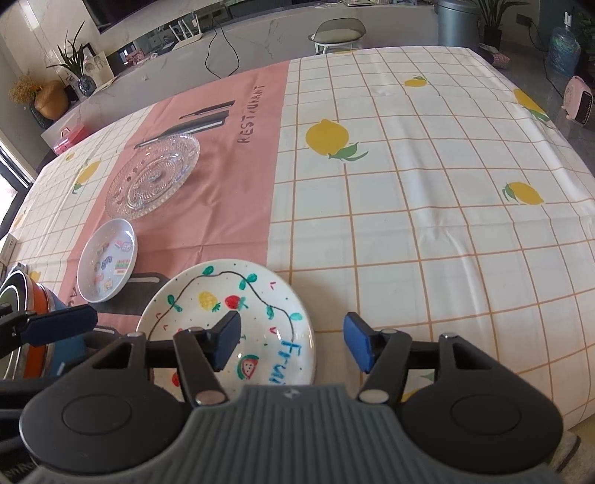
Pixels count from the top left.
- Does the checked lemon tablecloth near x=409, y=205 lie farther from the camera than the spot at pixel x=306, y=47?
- no
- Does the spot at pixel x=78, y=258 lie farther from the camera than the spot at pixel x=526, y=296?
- yes
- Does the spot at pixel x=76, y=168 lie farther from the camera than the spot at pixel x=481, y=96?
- yes
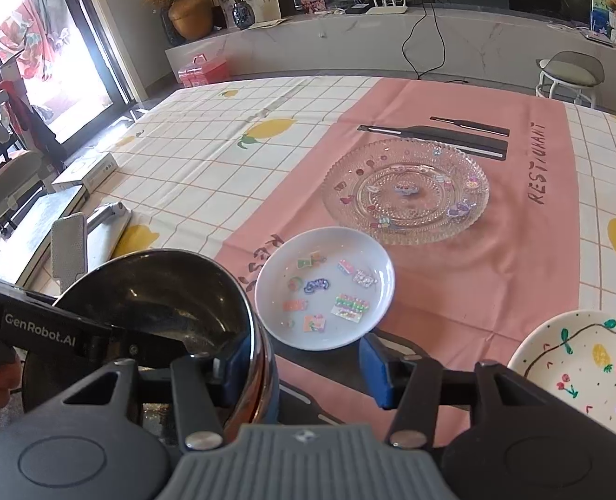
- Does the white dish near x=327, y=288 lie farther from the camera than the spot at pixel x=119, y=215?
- no
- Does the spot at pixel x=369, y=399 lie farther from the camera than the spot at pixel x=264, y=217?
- no
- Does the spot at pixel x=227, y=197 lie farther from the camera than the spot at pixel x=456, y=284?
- yes
